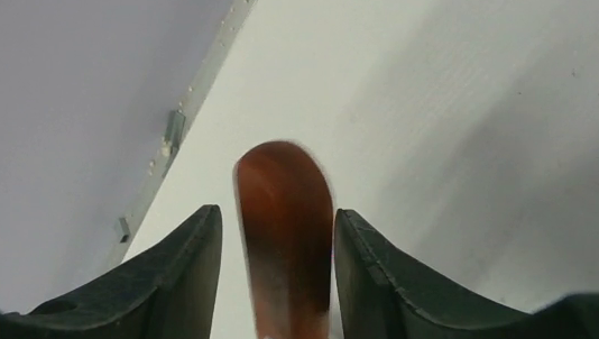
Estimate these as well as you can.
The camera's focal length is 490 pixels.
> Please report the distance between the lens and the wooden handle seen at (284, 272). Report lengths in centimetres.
Approx. 13.5 cm
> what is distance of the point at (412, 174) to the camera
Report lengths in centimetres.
Approx. 19.5 cm
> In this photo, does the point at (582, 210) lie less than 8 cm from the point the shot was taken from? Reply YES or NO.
NO
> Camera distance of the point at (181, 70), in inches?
Approx. 12.7 in
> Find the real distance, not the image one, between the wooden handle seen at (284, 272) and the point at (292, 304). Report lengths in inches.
Approx. 0.5 in
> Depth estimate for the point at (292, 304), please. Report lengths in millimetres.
Approx. 140 mm
